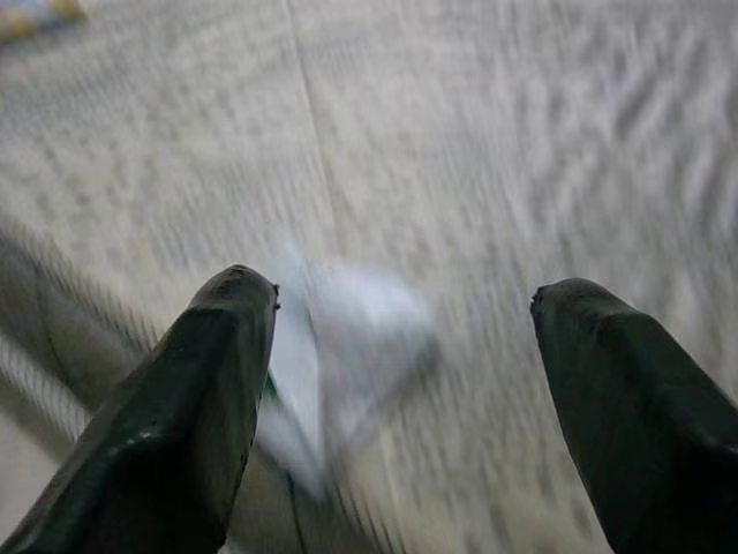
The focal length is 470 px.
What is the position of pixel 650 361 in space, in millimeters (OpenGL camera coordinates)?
(40, -12, -66)

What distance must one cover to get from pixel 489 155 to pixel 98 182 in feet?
0.76

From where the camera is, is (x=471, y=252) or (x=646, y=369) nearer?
(x=646, y=369)

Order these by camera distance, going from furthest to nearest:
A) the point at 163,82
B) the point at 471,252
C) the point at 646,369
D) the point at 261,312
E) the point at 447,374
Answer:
the point at 163,82, the point at 471,252, the point at 447,374, the point at 261,312, the point at 646,369

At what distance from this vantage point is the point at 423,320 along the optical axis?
0.21 meters

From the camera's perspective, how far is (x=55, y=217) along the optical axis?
239mm

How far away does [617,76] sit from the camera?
38.0cm

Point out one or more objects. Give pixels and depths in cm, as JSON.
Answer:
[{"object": "crumpled white wrapper", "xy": [345, 347], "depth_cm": 19.9}]

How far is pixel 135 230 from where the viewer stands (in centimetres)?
23.6

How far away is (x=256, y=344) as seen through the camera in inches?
3.41

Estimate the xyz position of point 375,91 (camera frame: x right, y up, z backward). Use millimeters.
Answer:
(5, 132, -335)

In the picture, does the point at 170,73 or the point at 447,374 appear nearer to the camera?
the point at 447,374

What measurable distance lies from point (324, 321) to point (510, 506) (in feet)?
0.33

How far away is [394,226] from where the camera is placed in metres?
0.25

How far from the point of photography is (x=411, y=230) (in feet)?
0.82

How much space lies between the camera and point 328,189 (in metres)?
0.26

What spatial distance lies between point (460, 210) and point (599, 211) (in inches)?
3.29

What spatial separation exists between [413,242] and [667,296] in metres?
0.13
